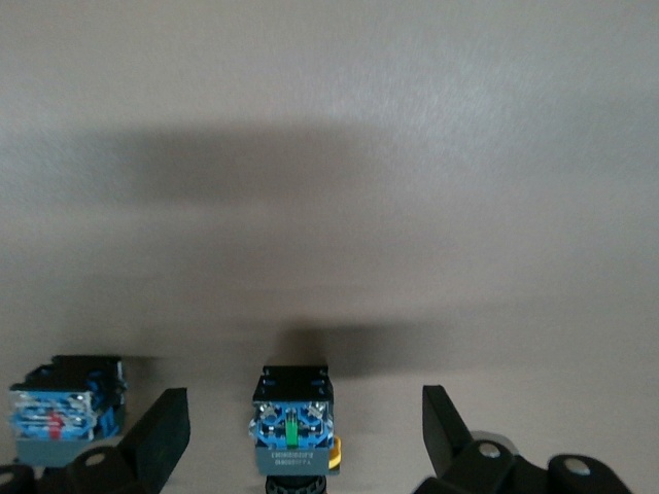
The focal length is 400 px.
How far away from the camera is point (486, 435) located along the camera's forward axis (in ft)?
0.662

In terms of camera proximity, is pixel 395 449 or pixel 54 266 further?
pixel 395 449

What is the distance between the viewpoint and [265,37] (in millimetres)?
161

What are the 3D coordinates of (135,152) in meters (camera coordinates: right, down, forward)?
(-0.085, -0.042, 0.172)

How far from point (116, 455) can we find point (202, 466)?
4.91 inches

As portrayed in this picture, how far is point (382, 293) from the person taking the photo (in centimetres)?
18.8

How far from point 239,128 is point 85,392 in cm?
13.3

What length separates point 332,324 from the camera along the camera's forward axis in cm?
19.3

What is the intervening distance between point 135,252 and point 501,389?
0.628 ft

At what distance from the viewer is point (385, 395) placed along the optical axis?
20.2cm

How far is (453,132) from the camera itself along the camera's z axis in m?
0.170

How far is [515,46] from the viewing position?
16.2cm

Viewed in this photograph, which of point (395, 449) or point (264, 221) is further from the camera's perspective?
point (395, 449)

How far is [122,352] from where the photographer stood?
196mm

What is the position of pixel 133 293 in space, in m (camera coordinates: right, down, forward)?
(-0.094, 0.021, 0.188)

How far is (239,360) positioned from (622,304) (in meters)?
0.188

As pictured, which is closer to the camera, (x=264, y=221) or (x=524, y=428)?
(x=264, y=221)

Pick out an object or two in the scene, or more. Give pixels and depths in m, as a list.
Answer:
- red button (56,424): 0.173 m
- green button (293,424): 0.173 m
